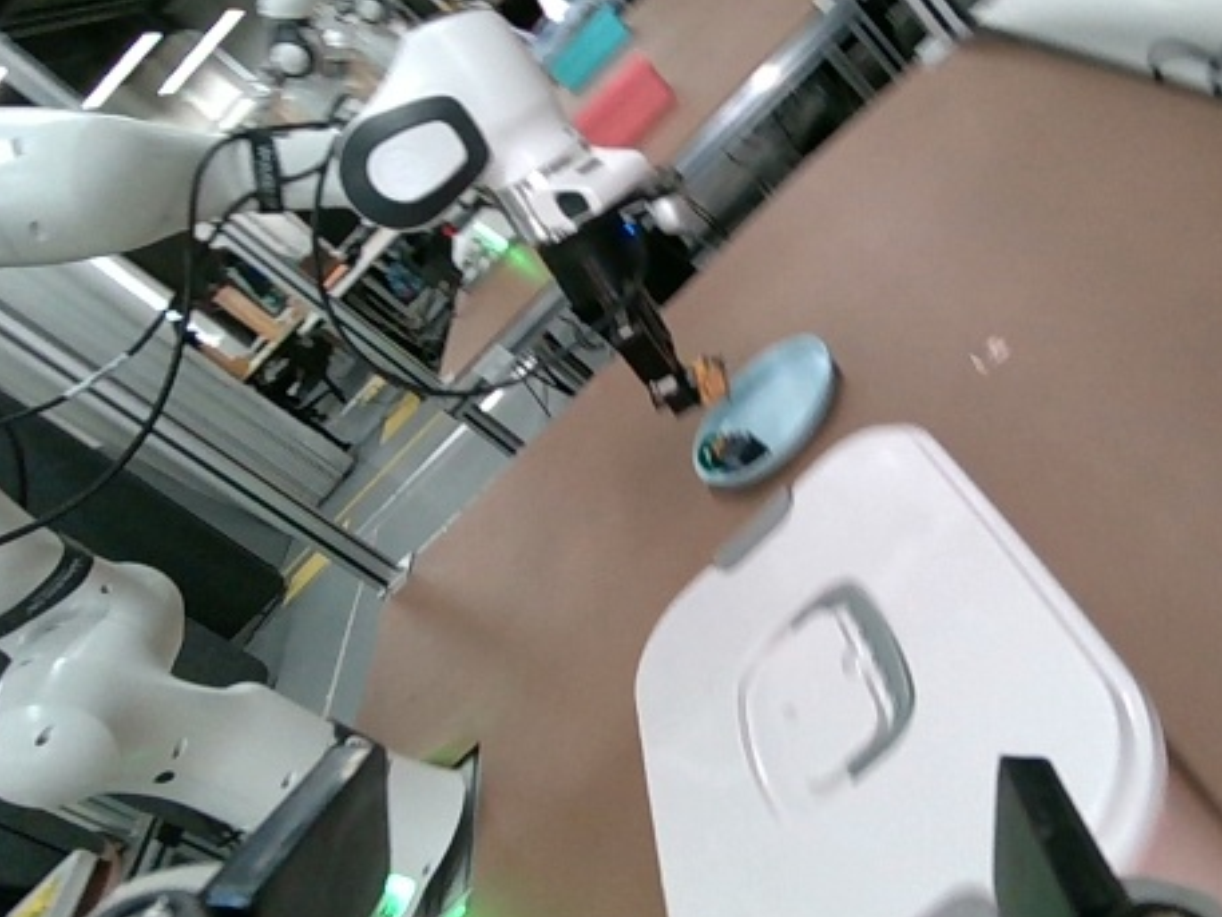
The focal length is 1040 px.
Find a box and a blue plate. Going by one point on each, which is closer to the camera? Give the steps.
Box: pixel (897, 744), depth ≈ 43.4 cm
Blue plate: pixel (768, 407), depth ≈ 103.9 cm
Comparison: 43.4 < 103.9
Answer: box
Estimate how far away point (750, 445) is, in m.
1.013
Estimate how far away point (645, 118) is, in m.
2.450
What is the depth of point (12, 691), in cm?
76.3
